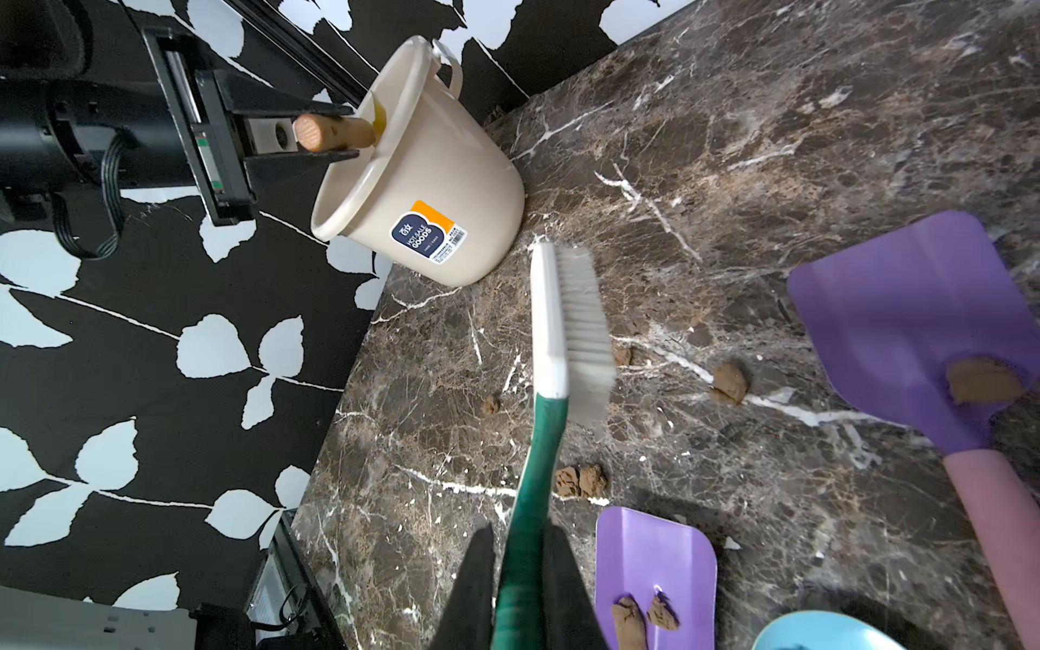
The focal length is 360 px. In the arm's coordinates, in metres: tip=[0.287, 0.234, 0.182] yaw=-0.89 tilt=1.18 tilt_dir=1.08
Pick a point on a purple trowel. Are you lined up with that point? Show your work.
Purple trowel: at (908, 303)
Going straight down, the gripper lands at: (517, 541)
Offset right in the image ~ 0.115 m
Offset up in the image ~ 0.100 m
Image right, in the arm's axes = (cos(yaw), sin(yaw)) = (cos(-0.89), sin(-0.89)) = (0.629, -0.777)
Image up, in the arm's axes = (-sin(yaw), cos(yaw)) = (0.777, 0.629)
Move = offset right * image right + offset up * image up = 0.115 * (0.629, -0.777) + 0.100 * (0.777, 0.629) = (0.150, -0.026) m
New position = tip + move = (0.287, 0.234) + (0.150, -0.026) = (0.437, 0.208) m
Length of the move = sqrt(0.150**2 + (-0.026)**2) = 0.152 m
Lined up (within 0.02 m)? 0.152 >= 0.02, so no
